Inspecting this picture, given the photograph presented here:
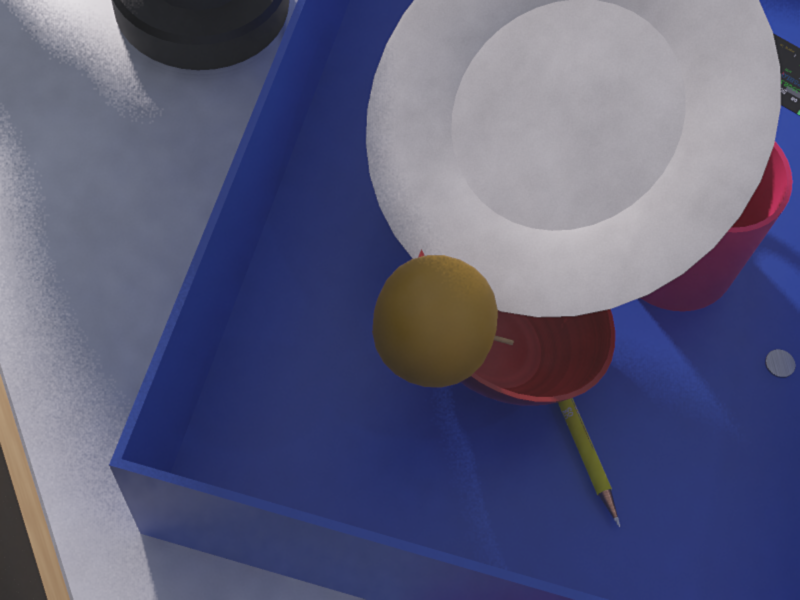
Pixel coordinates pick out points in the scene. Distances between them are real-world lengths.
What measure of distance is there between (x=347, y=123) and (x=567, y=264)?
221 mm

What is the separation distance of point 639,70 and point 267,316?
0.265 meters

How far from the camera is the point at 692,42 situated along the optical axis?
64.1 cm

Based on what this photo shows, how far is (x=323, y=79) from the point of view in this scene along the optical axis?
810mm

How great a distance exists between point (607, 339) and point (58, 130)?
15.07 inches

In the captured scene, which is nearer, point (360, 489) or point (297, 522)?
point (297, 522)

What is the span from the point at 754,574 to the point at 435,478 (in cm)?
19.0

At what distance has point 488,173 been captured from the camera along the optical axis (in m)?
0.679

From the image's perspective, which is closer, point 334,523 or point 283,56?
point 334,523

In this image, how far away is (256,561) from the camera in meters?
0.648

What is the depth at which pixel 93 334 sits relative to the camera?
28.24 inches

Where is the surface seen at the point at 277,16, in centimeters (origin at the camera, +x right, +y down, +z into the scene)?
(-8.4, -19.4, 80.7)

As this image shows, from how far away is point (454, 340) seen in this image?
1.897ft

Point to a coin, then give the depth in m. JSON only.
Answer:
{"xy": [780, 363], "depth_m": 0.736}

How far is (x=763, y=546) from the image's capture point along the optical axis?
0.684 m

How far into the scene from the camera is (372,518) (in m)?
0.675

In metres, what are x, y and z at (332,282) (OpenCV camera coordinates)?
(-0.042, -0.011, 0.741)

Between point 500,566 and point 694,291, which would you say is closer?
point 500,566
